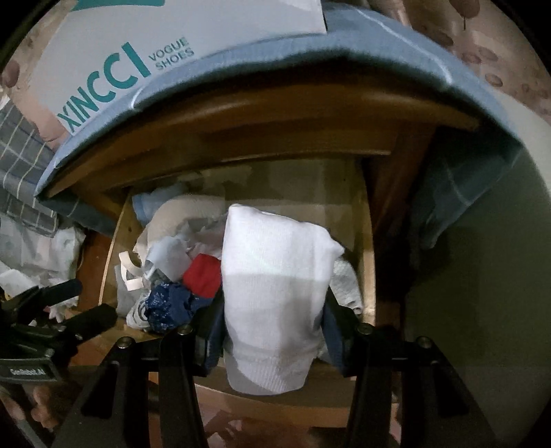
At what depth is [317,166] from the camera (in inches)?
12.12

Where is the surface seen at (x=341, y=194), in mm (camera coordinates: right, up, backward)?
(92, 55, -282)

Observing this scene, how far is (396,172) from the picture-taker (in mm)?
148

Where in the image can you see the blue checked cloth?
(379, 41)

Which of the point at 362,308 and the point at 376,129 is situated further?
the point at 362,308

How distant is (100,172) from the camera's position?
172 millimetres

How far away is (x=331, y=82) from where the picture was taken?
69 mm

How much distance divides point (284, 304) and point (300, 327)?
0.61 inches

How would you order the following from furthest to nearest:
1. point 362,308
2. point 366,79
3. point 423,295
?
point 423,295 → point 362,308 → point 366,79

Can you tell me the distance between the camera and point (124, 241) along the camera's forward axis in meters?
0.282

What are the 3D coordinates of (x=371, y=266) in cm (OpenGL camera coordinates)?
(8.4, -2.9, -17.0)

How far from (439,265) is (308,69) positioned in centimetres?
27.7

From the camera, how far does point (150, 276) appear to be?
195 mm

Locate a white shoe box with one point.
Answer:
(137, 45)

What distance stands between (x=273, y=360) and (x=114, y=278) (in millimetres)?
295

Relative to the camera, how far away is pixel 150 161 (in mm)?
160

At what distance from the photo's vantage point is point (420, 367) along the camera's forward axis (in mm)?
51

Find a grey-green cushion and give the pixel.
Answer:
[482, 275]

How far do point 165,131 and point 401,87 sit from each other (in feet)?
0.386

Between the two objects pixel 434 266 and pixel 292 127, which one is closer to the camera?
pixel 292 127
